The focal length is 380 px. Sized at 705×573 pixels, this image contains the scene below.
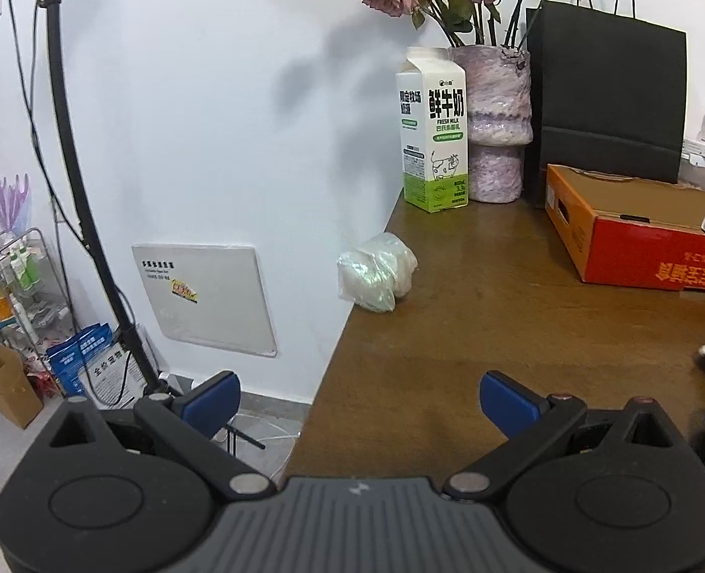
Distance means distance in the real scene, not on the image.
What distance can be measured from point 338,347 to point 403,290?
72mm

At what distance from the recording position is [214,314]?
0.984 metres

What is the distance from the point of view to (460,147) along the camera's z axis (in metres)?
0.485

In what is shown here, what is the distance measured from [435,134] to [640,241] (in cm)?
29.2

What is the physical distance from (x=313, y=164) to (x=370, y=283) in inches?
18.85

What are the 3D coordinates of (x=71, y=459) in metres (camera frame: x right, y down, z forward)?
(-0.056, 0.035, 0.053)

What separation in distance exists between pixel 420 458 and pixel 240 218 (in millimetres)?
722

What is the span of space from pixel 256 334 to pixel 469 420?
0.836 metres

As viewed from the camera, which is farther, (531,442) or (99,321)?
(99,321)

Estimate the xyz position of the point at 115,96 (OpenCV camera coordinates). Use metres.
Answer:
(-0.598, -0.472, 0.714)

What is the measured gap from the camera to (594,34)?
364 mm

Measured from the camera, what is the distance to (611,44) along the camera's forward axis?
1.185ft

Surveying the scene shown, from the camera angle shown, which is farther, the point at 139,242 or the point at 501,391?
the point at 139,242

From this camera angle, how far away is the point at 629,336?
0.258 metres

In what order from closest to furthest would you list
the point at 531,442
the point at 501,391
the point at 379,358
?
the point at 531,442 → the point at 501,391 → the point at 379,358

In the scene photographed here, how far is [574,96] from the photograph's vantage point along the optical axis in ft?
1.386

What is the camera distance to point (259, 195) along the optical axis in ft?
2.524

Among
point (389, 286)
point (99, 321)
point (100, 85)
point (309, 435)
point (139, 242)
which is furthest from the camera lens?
point (99, 321)

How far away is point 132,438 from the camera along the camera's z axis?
82 mm

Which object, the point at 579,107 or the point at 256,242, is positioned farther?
the point at 256,242

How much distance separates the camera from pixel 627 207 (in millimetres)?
463

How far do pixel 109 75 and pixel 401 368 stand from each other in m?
0.969

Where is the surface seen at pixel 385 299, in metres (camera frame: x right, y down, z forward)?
(0.026, 0.011, 0.303)
